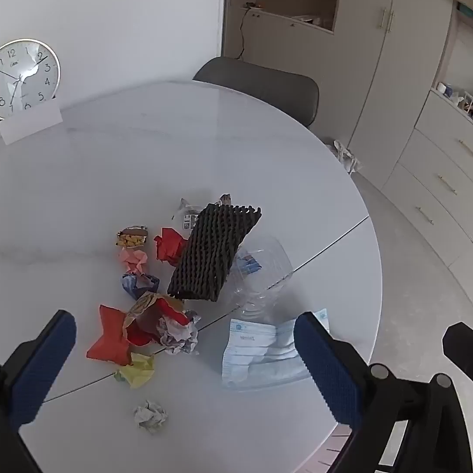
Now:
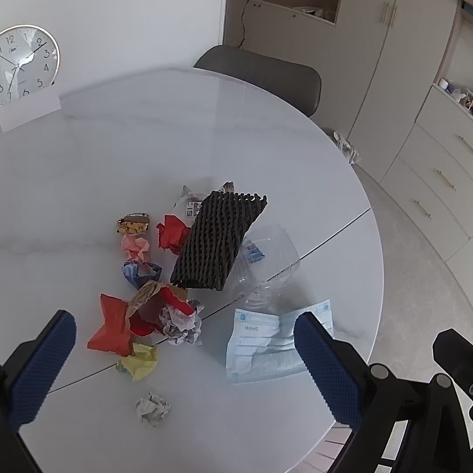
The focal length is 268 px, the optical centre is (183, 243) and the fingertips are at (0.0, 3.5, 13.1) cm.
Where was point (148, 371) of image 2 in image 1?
[145, 380]
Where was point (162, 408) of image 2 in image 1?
[159, 416]
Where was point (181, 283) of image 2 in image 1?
[178, 294]
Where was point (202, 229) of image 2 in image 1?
[198, 242]
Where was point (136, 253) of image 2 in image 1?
[134, 265]
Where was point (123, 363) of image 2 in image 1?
[121, 372]
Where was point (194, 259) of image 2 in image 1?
[190, 271]
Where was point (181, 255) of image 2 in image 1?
[178, 267]
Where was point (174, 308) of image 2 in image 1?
[170, 318]
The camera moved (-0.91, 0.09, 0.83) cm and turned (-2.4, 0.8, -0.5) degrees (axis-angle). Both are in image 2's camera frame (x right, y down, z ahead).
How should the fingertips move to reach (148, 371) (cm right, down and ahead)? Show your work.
Match in image 1: (145, 380)
Lens distortion: too large to triangulate
Depth ≈ 28.7 cm
Right of the camera ≈ -4.2 cm
Down from the camera ≈ 15.0 cm
Offset = (right, down, depth) - fingertips = (-4.2, 15.0, 28.7) - (0.0, 3.5, 13.1) = (-4.2, 11.5, 15.6) cm
Between the fingers? no
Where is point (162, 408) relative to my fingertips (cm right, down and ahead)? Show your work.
Match in image 1: (159, 416)
Lens distortion: too large to triangulate
Depth ≈ 27.5 cm
Right of the camera ≈ -2.5 cm
Down from the camera ≈ 19.7 cm
Offset = (right, down, depth) - fingertips = (-2.5, 19.7, 27.5) - (0.0, 3.5, 13.1) = (-2.5, 16.2, 14.4) cm
Between the fingers? no
